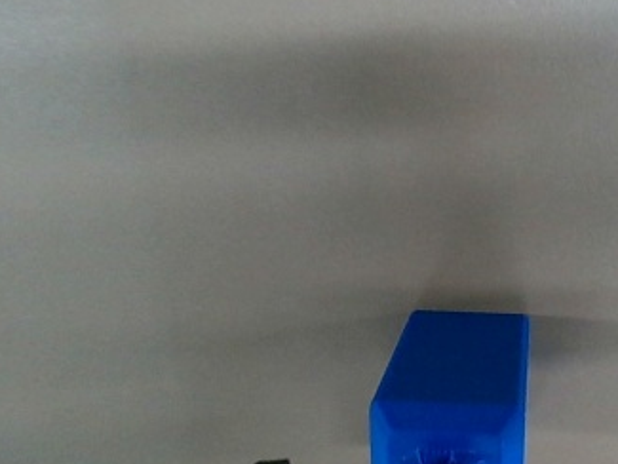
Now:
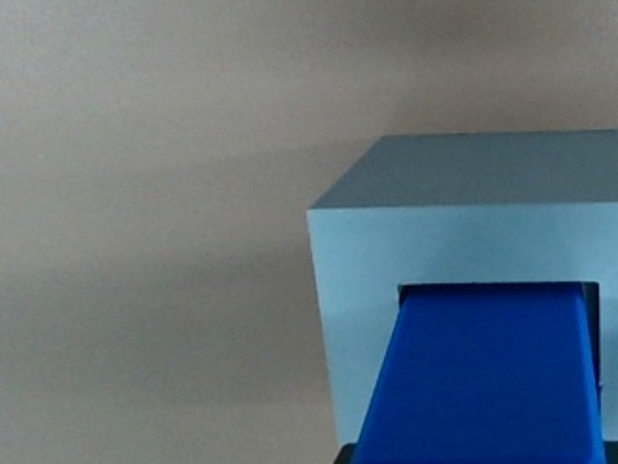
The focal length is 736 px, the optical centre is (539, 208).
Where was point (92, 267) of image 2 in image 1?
[546, 128]
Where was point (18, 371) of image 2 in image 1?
[441, 246]
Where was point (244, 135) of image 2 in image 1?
out of view
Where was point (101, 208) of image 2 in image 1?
[570, 63]
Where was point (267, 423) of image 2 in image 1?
out of view
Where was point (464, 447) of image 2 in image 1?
moved
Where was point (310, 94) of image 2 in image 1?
out of view
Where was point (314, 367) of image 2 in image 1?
out of view
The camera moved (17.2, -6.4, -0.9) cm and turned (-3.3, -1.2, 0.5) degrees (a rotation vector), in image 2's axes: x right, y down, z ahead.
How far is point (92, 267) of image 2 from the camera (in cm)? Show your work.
In image 1: (546, 128)
Lens distortion: small
Without the rotation = (546, 128) rotated by (3.3, 1.2, -0.5) degrees = (561, 85)
Parallax in x = 561 - 92 = 469 px
Pixels from centre = 561 - 539 = 22 px
Depth = (focal length * move right - pixels from centre * move ahead) / parallax = (736 * 17.2 - 22 * (-0.9)) / 469 = (12659.2 - (-19.8)) / 469 = 12679 / 469 = 27.0 cm
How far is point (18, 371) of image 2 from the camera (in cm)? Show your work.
In image 1: (441, 246)
Lens distortion: too large to triangulate
Depth: about 28.1 cm
